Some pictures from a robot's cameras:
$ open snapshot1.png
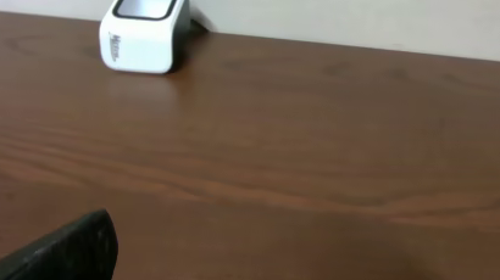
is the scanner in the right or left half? left
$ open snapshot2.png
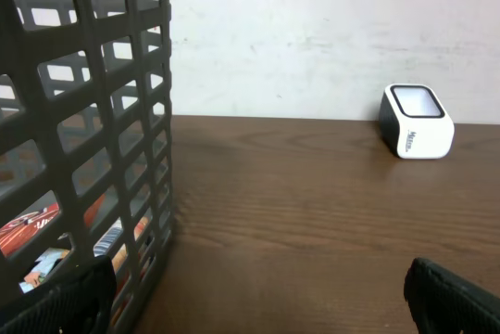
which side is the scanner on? right
